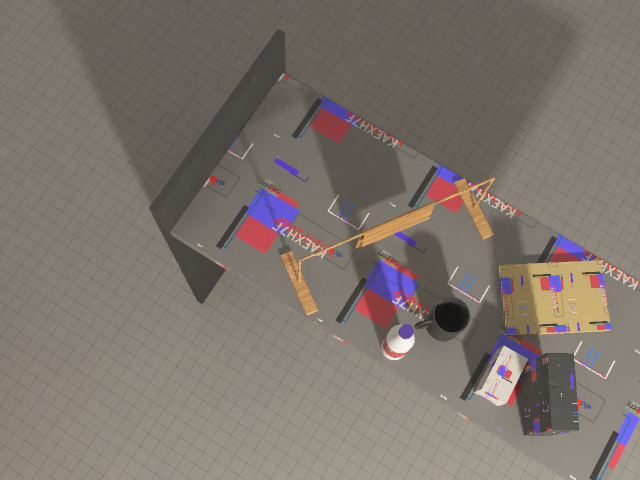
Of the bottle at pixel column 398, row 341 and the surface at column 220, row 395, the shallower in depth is the bottle at pixel column 398, row 341.
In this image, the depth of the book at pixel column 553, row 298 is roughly 7 ft.
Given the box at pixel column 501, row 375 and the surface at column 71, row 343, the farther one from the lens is the surface at column 71, row 343.
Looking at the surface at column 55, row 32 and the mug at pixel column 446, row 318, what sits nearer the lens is the mug at pixel column 446, row 318.
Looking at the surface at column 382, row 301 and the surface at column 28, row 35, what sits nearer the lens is the surface at column 382, row 301.
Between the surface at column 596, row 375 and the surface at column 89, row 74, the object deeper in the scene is the surface at column 89, row 74.
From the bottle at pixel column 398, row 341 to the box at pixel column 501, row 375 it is 1 ft.
